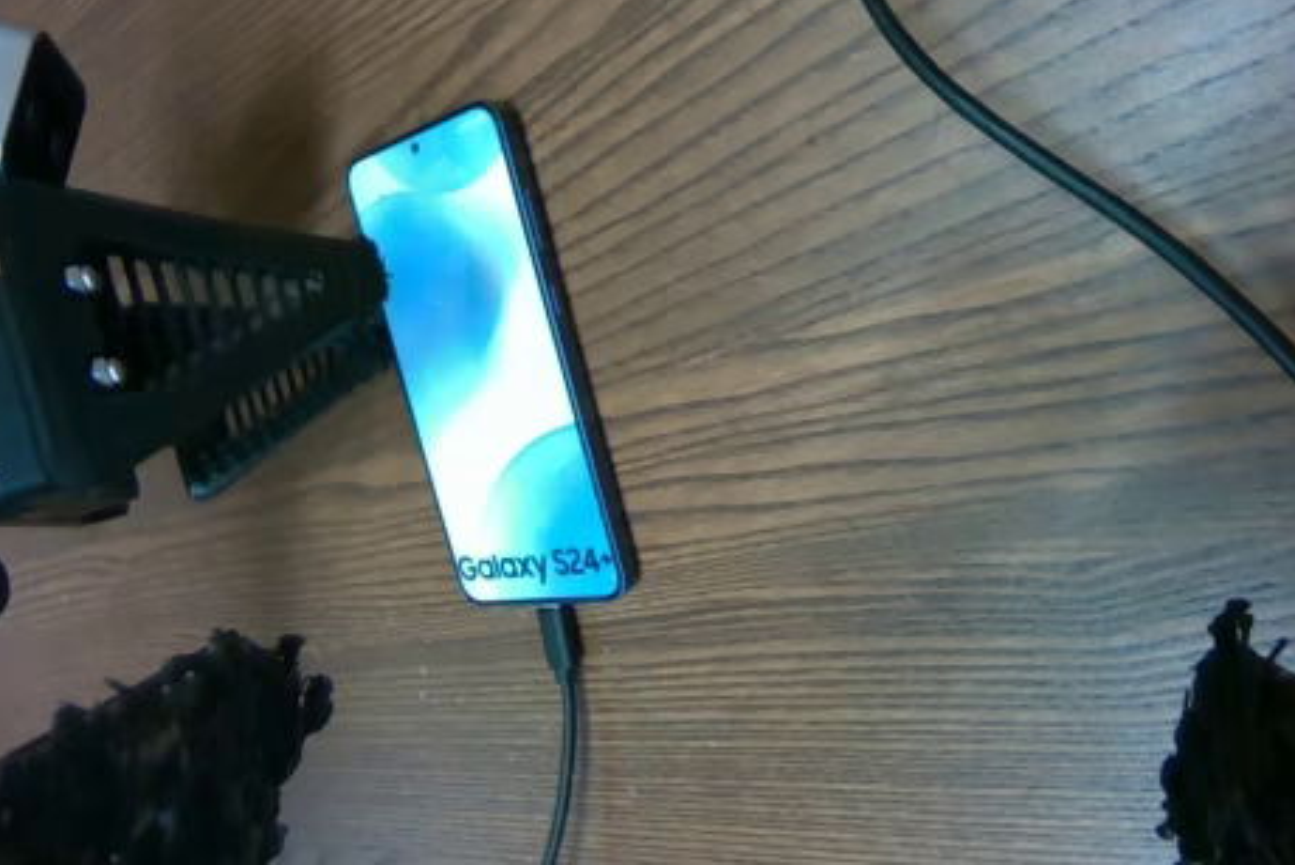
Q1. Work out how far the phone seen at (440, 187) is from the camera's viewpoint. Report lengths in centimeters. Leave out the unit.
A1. 28.7

